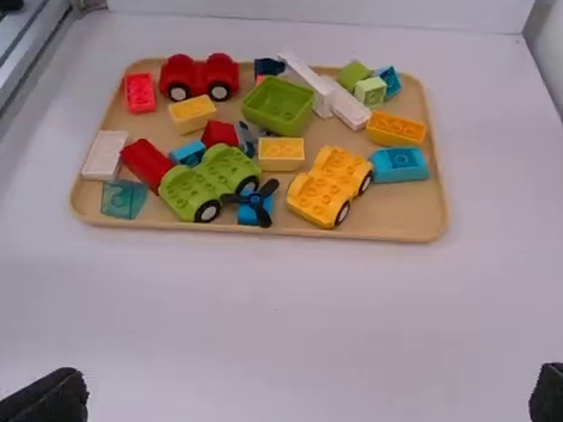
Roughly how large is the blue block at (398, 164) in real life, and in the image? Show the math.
Real size ≈ 5.9 cm
Edge pixels: (373, 167), (426, 161)
Size in the image = √((426 − 373)² + (167 − 161)²) = 53 px
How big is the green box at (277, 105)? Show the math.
Real size ≈ 7.4 cm
Edge pixels: (247, 94), (310, 117)
Size in the image = √((310 − 247)² + (117 − 94)²) = 67 px
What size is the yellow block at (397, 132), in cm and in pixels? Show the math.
Real size ≈ 6.5 cm
Edge pixels: (367, 124), (423, 139)
Size in the image = √((423 − 367)² + (139 − 124)²) = 58 px
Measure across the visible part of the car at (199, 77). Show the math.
Real size ≈ 9.1 cm
Edge pixels: (160, 77), (238, 77)
Size in the image = 238 − 160 = 78 px
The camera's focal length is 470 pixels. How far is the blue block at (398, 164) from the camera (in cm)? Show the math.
Depth = focal length × real size ÷ size in the image = 470 × 5.9 ÷ 53 = 52.3 cm
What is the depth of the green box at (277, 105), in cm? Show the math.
Depth = focal length × real size ÷ size in the image = 470 × 7.4 ÷ 67 = 51.9 cm
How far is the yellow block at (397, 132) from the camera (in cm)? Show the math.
Depth = focal length × real size ÷ size in the image = 470 × 6.5 ÷ 58 = 52.7 cm
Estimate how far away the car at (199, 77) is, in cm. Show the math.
Depth = focal length × real size ÷ size in the image = 470 × 9.1 ÷ 78 = 54.8 cm
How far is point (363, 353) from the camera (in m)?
0.395
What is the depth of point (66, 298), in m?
0.409
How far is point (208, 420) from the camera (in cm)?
35.5
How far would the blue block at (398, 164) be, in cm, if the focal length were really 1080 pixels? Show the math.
Depth = focal length × real size ÷ size in the image = 1080 × 5.9 ÷ 53 = 120.2 cm
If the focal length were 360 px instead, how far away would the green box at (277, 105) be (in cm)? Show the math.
Depth = focal length × real size ÷ size in the image = 360 × 7.4 ÷ 67 = 39.8 cm
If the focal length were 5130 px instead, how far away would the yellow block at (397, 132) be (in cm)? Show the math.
Depth = focal length × real size ÷ size in the image = 5130 × 6.5 ÷ 58 = 574.9 cm
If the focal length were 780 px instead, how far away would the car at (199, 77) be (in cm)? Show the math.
Depth = focal length × real size ÷ size in the image = 780 × 9.1 ÷ 78 = 91.0 cm
